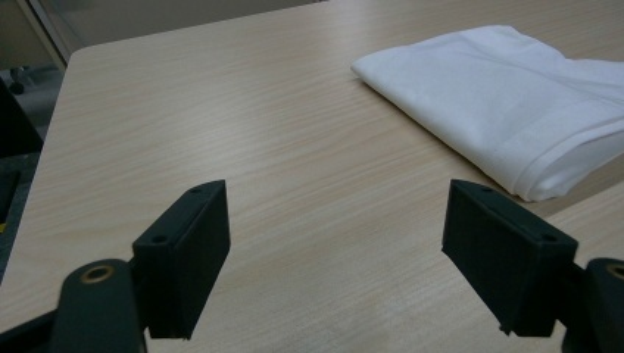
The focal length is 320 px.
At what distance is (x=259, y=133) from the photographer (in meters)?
0.24

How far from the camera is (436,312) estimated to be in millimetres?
137

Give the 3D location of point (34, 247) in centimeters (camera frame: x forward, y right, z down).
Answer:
(17.5, -15.3, 3.9)

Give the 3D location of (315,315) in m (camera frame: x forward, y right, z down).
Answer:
(0.139, 0.002, 0.060)

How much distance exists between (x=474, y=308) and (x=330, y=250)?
69 millimetres

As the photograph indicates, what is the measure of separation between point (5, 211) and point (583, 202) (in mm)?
1506

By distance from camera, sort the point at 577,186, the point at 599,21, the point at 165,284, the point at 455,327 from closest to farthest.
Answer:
the point at 165,284 < the point at 455,327 < the point at 577,186 < the point at 599,21

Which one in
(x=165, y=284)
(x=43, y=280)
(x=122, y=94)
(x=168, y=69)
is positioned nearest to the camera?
(x=165, y=284)

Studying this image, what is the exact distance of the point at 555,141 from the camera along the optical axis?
0.17 meters

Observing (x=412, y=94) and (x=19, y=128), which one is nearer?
(x=412, y=94)

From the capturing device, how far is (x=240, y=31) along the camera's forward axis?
1.374 feet

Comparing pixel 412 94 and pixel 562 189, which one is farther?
pixel 412 94

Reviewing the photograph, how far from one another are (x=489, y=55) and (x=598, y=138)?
0.430 ft

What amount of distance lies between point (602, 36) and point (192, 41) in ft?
1.54

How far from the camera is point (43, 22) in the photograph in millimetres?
1263

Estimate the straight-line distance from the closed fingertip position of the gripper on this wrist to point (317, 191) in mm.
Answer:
80

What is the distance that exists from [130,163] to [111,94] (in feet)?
0.41

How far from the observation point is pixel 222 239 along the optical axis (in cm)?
9.4

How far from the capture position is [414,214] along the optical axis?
177mm

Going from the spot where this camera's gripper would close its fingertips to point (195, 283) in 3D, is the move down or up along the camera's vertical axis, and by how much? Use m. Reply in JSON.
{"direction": "down", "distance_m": 0.018}

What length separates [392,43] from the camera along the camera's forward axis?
0.36 meters

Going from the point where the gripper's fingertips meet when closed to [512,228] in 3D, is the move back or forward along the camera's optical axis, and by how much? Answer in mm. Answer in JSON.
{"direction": "back", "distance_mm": 42}

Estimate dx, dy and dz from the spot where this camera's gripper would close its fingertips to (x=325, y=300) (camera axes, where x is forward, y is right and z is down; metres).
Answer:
(0.030, -0.003, 0.048)

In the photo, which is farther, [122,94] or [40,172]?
[122,94]

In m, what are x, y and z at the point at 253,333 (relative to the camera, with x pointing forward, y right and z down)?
(0.135, -0.025, 0.066)

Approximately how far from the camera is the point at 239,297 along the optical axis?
0.482 feet

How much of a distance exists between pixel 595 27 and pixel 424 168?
0.34 meters
